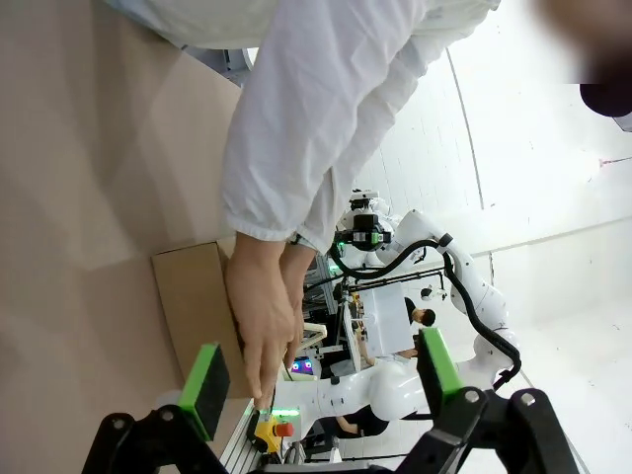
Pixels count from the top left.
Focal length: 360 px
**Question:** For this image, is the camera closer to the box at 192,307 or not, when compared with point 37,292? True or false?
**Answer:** False.

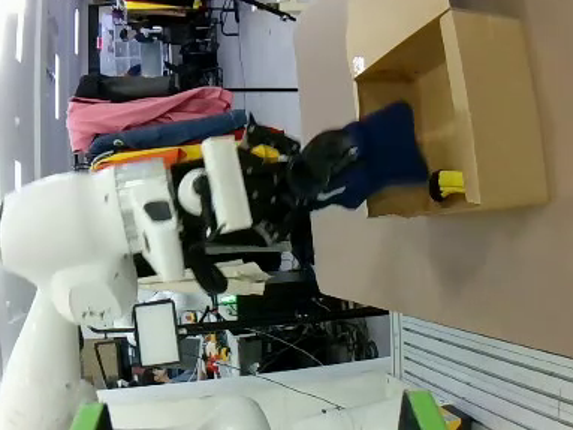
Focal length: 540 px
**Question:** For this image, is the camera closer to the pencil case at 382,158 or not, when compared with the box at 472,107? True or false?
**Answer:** False.

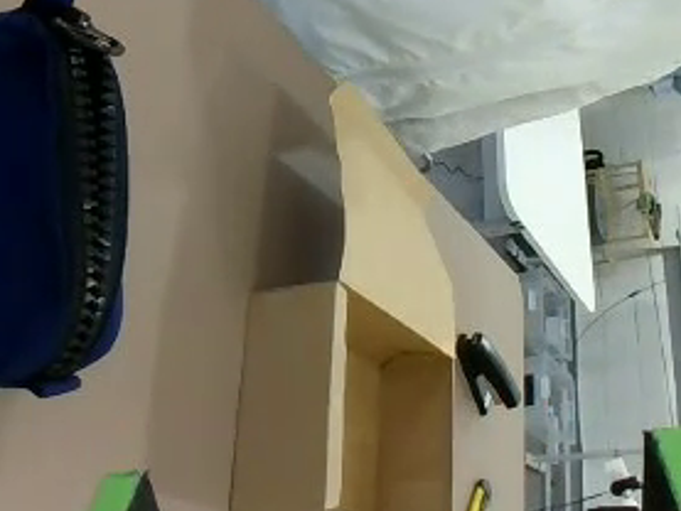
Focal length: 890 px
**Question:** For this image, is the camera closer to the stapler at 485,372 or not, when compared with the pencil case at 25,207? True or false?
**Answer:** False.

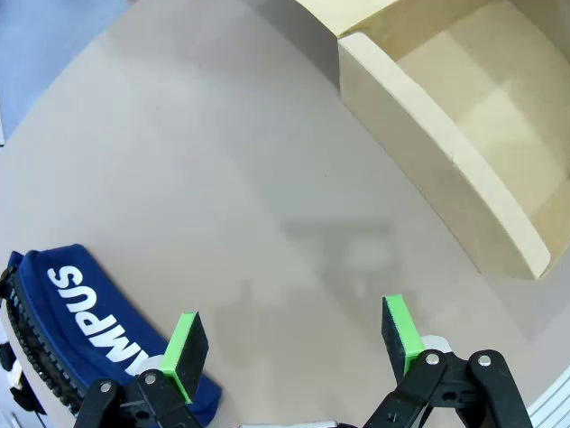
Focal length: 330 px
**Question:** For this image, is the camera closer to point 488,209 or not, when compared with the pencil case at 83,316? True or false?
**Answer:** True.

